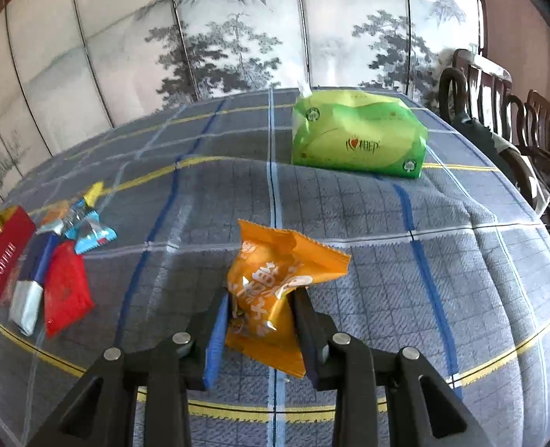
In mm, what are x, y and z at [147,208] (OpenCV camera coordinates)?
(-126, -16, 208)

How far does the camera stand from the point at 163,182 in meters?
0.23

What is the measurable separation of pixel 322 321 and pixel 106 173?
0.36 m

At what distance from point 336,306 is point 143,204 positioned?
20.5 cm

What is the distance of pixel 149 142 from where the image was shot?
346mm

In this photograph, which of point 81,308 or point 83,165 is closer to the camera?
point 81,308

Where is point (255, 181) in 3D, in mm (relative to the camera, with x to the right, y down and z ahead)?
(-16, -36, 199)

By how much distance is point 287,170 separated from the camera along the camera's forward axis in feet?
0.65

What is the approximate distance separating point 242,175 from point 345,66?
97.7 cm

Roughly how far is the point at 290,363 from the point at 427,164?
0.823 feet

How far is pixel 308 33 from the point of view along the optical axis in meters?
0.74

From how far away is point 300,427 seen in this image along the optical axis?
0.265 ft

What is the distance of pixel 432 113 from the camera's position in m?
0.36

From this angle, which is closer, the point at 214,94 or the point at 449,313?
the point at 449,313

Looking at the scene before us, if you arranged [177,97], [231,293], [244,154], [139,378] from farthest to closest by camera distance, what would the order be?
[177,97]
[244,154]
[231,293]
[139,378]

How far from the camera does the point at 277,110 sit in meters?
0.37

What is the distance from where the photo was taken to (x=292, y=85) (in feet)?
2.98
